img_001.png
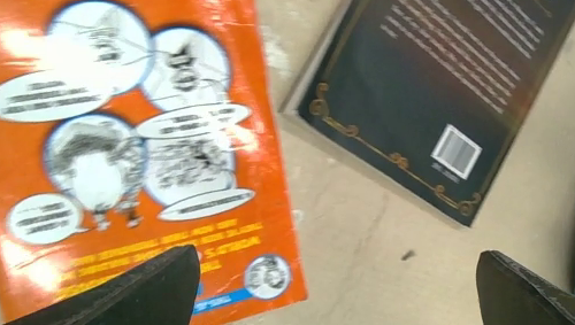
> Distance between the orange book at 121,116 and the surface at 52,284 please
77 mm
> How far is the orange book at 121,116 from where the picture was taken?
225 mm
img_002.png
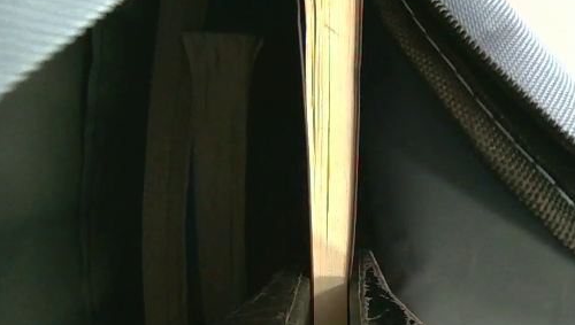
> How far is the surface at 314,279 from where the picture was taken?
109 mm
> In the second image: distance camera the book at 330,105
107 mm
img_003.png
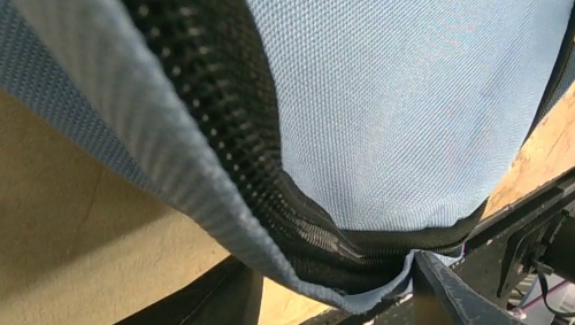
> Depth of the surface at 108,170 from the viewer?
145 mm
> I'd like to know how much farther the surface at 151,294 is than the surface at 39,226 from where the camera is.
35 mm
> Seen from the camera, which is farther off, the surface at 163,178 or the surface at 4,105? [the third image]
the surface at 4,105
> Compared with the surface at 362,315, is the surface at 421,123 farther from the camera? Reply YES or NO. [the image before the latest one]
YES
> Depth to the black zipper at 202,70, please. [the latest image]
65 mm
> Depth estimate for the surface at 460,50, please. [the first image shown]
290 mm
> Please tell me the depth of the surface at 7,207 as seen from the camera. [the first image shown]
218 mm
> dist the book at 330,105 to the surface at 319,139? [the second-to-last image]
8 mm
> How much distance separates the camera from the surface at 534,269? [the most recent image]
480 mm
